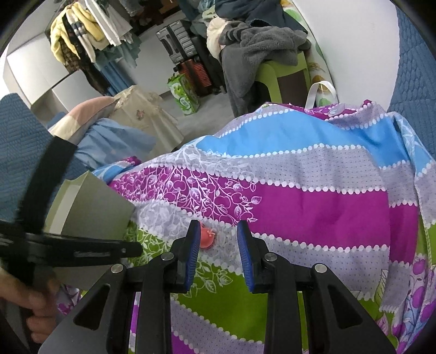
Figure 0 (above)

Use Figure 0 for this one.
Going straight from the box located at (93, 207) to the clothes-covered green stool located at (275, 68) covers 59.3cm.
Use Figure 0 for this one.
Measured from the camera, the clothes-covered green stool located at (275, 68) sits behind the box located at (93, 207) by 22.8cm.
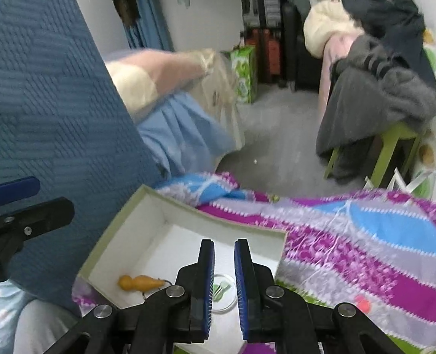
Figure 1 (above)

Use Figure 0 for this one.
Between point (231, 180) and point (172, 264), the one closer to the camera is point (172, 264).
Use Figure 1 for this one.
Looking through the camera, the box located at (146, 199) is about 38.3cm away.
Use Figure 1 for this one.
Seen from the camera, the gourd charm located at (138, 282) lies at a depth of 34.1cm.
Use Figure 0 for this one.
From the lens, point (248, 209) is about 19.4cm away.
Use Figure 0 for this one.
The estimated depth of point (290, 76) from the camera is 46.3cm.
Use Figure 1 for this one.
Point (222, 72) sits 75.9cm from the camera.
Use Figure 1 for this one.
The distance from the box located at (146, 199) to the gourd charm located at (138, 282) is 14.3cm.
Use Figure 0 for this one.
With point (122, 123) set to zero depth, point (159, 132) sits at 22.3cm.
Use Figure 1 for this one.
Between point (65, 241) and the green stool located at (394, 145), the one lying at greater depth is the green stool located at (394, 145).
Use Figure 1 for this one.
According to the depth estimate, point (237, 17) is 180.0cm from the camera.
